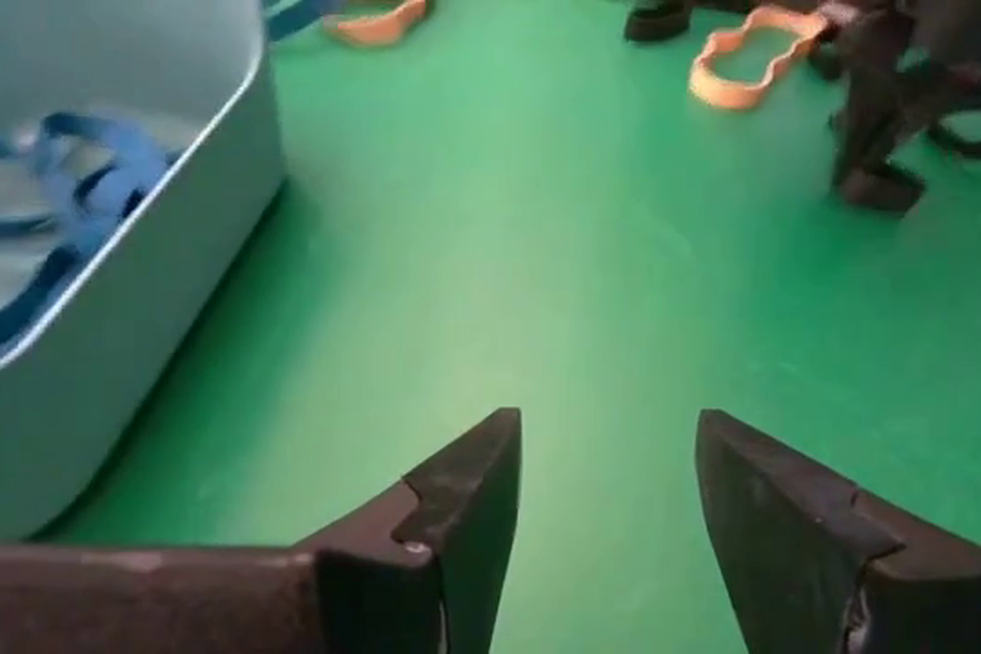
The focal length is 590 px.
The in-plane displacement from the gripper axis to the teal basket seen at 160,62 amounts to 0.21m left and 0.08m up.
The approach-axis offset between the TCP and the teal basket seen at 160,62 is 0.23m.
